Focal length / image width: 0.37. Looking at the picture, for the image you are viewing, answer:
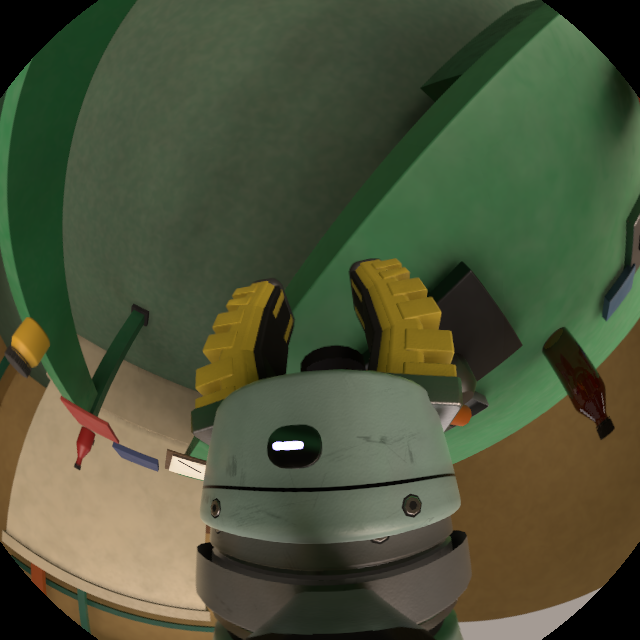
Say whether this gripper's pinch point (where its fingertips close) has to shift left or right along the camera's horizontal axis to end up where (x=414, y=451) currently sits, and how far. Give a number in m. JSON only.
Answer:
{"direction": "right", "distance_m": 0.017}

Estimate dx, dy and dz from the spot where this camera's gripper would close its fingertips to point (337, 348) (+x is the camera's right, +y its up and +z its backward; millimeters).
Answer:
(8, -21, 4)

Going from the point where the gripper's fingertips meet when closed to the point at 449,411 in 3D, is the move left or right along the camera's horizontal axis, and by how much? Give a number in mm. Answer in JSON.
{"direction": "right", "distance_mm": 33}

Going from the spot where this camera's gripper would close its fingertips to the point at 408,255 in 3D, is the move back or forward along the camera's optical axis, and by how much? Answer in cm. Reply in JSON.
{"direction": "forward", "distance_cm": 4.7}

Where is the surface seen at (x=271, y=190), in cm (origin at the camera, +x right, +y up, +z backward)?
(-20.0, 53.5, -85.3)

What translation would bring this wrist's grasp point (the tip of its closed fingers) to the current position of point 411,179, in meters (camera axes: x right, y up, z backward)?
(0.060, 0.084, -0.008)

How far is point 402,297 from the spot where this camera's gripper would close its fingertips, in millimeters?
46

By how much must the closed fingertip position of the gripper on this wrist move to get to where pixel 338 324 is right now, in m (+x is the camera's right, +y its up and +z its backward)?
(0.016, -0.011, -0.091)

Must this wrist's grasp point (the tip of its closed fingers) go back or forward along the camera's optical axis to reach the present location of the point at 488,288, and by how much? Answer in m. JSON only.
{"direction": "forward", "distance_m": 0.070}

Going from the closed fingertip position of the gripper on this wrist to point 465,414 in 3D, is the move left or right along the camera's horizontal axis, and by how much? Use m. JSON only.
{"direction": "right", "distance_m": 0.132}

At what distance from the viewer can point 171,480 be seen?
4.031ft

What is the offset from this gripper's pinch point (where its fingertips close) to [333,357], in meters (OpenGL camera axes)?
(0.006, -0.025, 0.008)

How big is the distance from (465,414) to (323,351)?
6.25 inches

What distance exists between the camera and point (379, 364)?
6.8cm

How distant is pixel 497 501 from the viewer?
10.078ft

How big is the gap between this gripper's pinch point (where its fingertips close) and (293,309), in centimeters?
8.1

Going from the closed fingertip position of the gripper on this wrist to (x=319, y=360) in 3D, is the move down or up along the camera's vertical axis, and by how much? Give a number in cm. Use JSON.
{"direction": "down", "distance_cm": 2.7}

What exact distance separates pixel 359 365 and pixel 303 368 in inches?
1.12

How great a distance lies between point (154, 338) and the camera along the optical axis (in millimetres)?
1380
